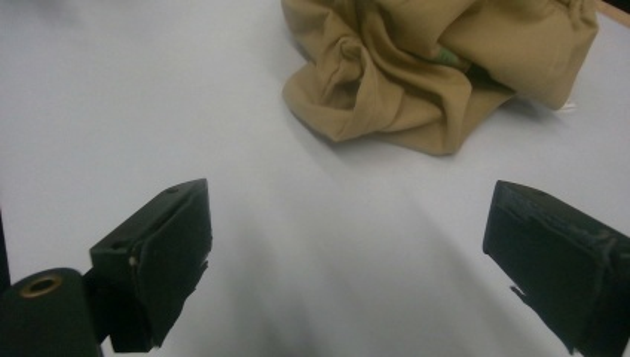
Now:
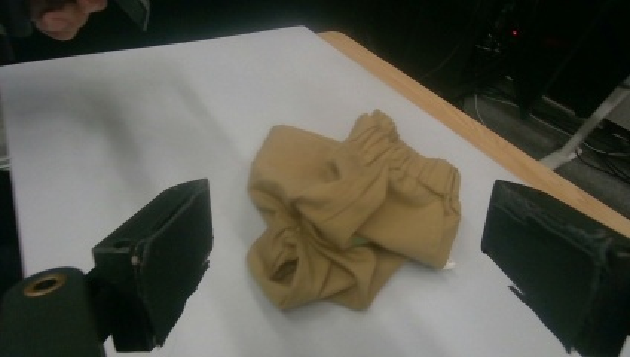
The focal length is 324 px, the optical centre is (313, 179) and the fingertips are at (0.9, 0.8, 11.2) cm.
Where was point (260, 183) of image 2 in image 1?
out of view
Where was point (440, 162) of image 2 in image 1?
out of view
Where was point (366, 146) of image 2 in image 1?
out of view
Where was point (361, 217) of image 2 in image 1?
[460, 2]
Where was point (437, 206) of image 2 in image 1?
[560, 18]
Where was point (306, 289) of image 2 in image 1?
[377, 109]
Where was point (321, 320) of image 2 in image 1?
[389, 165]
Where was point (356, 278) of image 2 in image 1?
[446, 104]
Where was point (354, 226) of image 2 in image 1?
[452, 13]
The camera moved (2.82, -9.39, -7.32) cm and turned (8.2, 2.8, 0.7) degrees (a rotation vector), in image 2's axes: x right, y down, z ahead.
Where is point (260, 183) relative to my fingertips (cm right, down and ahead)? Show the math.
Same point in image 1: out of view, so can't triangulate
Depth by eye ≈ 28.0 cm
Right of the camera = (x - centre x) × depth / focal length = (260 - 313) × 28.0 / 324 = -4.6 cm
Down from the camera = (y - centre y) × depth / focal length = (183 - 179) × 28.0 / 324 = 0.3 cm
From the fingertips = (right, down, depth) - fingertips = (-4.6, 0.3, 28.0) - (0.9, 0.8, 11.2) = (-5.5, -0.5, 16.8) cm
Between the fingers? no
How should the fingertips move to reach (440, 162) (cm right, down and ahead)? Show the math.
Same point in image 1: out of view, so can't triangulate
Depth by eye ≈ 29.6 cm
Right of the camera = (x - centre x) × depth / focal length = (440 - 313) × 29.6 / 324 = 11.6 cm
Down from the camera = (y - centre y) × depth / focal length = (162 - 179) × 29.6 / 324 = -1.6 cm
From the fingertips = (right, down, depth) - fingertips = (11.6, -1.6, 29.6) - (0.9, 0.8, 11.2) = (10.7, -2.4, 18.4) cm
Between the fingers? no
